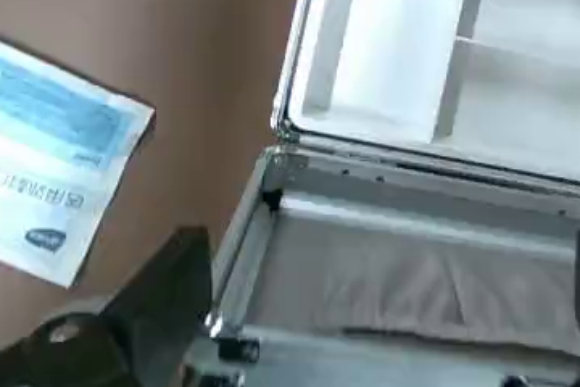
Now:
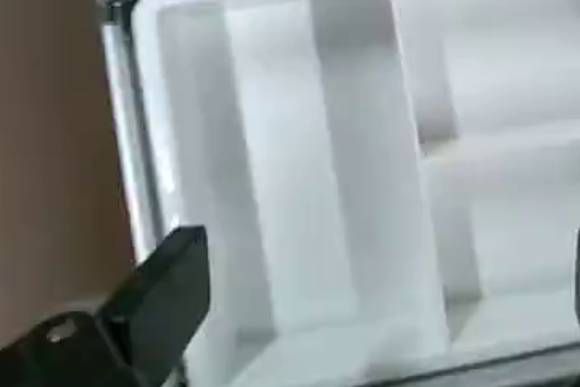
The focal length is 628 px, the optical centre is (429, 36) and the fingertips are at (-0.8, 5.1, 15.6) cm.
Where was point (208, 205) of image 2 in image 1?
[327, 23]
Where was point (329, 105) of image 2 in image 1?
out of view
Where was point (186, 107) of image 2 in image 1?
out of view
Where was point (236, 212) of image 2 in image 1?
[337, 31]
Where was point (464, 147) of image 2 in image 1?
[477, 40]
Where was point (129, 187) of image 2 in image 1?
[298, 1]
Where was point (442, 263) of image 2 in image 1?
[441, 102]
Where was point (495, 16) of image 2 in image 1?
out of view
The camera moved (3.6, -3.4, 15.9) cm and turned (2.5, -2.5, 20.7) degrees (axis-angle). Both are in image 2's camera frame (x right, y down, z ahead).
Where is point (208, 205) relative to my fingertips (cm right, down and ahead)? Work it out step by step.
Same point in image 1: (327, 23)
Lens distortion: small
Corrected for the turn = (327, 23) rotated by (-2.5, 2.5, -20.7) degrees = (361, 82)
Disparity in x = 361 - 208 = 153 px
Pixels from centre = 361 - 429 = -68 px
Depth = (focal length * move right - pixels from centre * move ahead) / disparity = (628 * 3.6 - (-68) * 15.9) / 153 = (2260.8 - (-1081.2)) / 153 = 3342 / 153 = 21.8 cm
Right of the camera = (x - centre x) * depth / focal length = (208 - 429) * 21.8 / 628 = -7.7 cm
Down from the camera = (y - centre y) * depth / focal length = (205 - 36) * 21.8 / 628 = 5.9 cm
From the fingertips = (right, down, depth) - fingertips = (-7.7, 5.9, 21.8) - (-0.8, 5.1, 15.6) = (-6.9, 0.8, 6.2) cm
Is that point where the fingertips would close? no
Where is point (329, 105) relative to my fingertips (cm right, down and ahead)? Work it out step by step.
Same point in image 1: out of view, so can't triangulate
Depth ≈ 24.1 cm
Right of the camera = (x - centre x) * depth / focal length = (329 - 429) * 24.1 / 628 = -3.8 cm
Down from the camera = (y - centre y) * depth / focal length = (105 - 36) * 24.1 / 628 = 2.6 cm
From the fingertips = (right, down, depth) - fingertips = (-3.8, 2.6, 24.1) - (-0.8, 5.1, 15.6) = (-3.0, -2.5, 8.5) cm
Is that point where the fingertips would close? no
